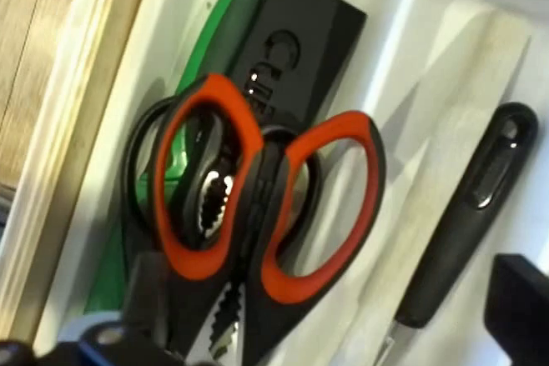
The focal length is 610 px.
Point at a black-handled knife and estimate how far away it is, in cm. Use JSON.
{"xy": [466, 217], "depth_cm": 26.2}
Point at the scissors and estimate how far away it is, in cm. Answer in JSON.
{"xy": [205, 263], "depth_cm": 22.3}
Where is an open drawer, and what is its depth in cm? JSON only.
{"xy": [80, 117], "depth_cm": 21.6}
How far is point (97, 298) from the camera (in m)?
0.266
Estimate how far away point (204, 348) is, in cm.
24.4
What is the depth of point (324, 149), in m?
0.253
